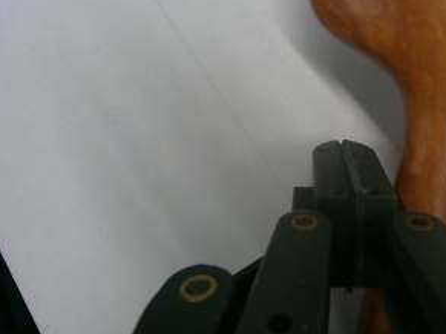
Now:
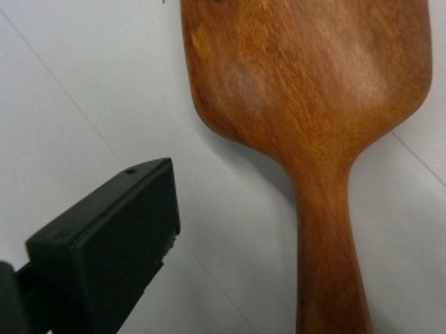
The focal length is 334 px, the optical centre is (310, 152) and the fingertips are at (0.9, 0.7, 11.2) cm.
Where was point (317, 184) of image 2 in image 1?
[444, 111]
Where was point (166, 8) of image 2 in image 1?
out of view
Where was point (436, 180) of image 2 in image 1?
out of view
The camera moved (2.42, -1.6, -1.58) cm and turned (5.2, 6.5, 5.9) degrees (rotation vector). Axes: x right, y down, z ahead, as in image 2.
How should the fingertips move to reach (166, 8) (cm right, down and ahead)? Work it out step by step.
Same point in image 1: out of view, so can't triangulate
Depth ~ 15.4 cm
Right of the camera = (x - centre x) * depth / focal length = (166 - 310) * 15.4 / 334 = -6.6 cm
Down from the camera = (y - centre y) * depth / focal length = (8 - 152) * 15.4 / 334 = -6.6 cm
Offset = (right, down, depth) - fingertips = (-6.6, -6.6, 15.4) - (0.9, 0.7, 11.2) = (-7.5, -7.3, 4.2) cm
Between the fingers? no
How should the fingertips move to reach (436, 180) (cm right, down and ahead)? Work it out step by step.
Same point in image 1: out of view, so can't triangulate
Depth ~ 13.4 cm
Right of the camera = (x - centre x) * depth / focal length = (436 - 310) * 13.4 / 334 = 5.1 cm
Down from the camera = (y - centre y) * depth / focal length = (180 - 152) * 13.4 / 334 = 1.1 cm
Offset = (right, down, depth) - fingertips = (5.1, 1.1, 13.4) - (0.9, 0.7, 11.2) = (4.2, 0.4, 2.2) cm
Between the fingers? no
